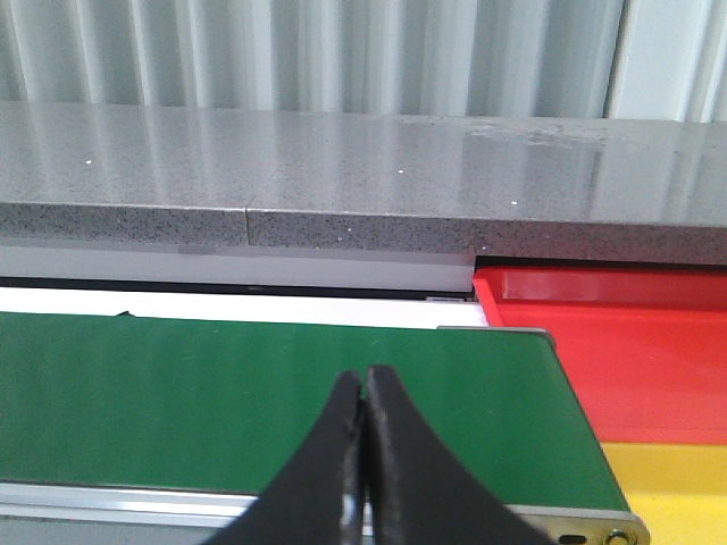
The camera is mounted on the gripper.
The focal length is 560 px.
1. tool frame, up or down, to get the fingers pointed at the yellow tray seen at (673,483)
down
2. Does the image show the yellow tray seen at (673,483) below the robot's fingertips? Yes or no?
yes
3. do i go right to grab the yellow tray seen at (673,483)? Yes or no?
yes
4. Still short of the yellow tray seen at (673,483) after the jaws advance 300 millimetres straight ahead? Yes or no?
no
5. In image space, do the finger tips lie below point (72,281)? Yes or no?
yes
